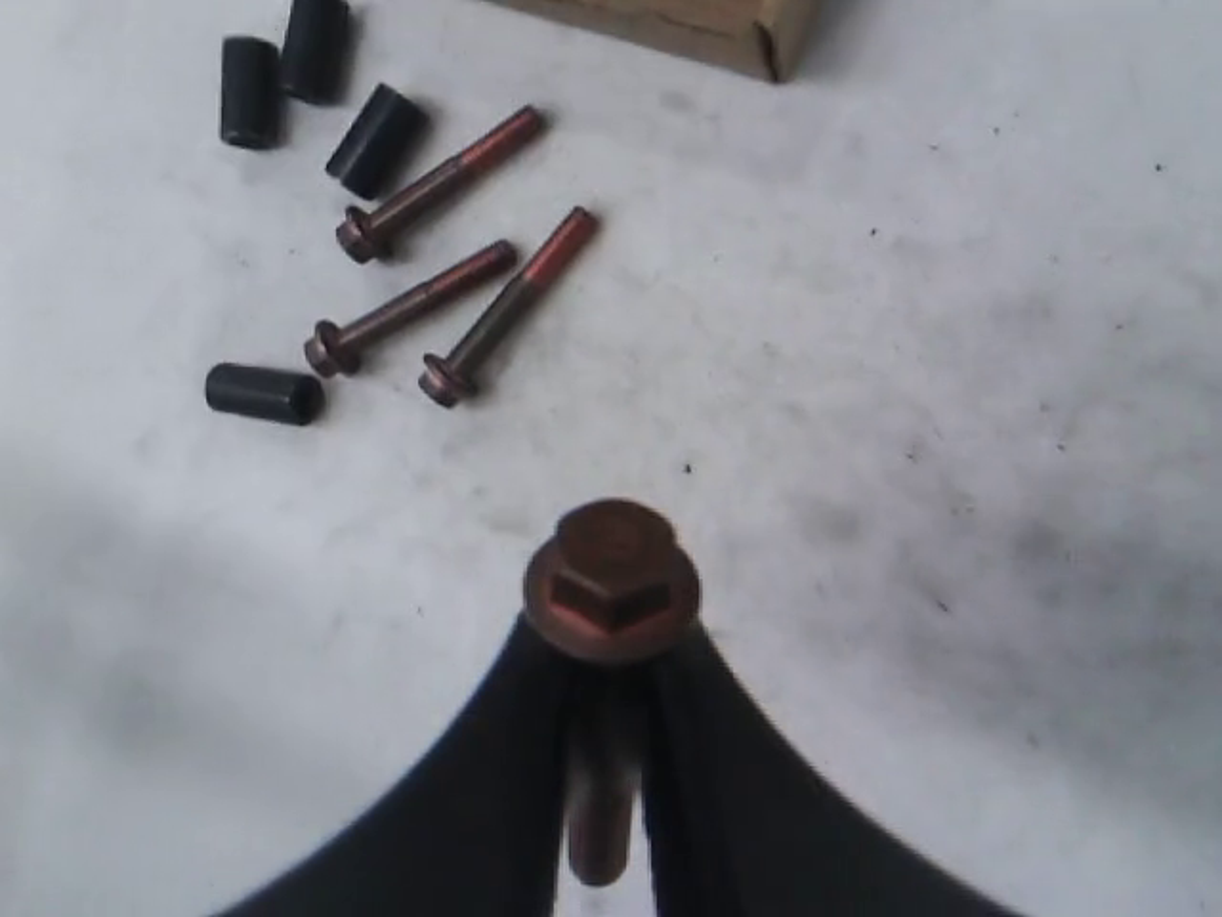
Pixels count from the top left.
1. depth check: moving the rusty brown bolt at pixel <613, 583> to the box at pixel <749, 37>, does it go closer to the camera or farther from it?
Farther.
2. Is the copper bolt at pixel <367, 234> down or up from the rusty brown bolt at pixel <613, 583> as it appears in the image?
Up.
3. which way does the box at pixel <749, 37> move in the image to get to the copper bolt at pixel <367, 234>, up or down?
Down.
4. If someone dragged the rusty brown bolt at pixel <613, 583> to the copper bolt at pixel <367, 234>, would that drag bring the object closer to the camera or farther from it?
Farther.
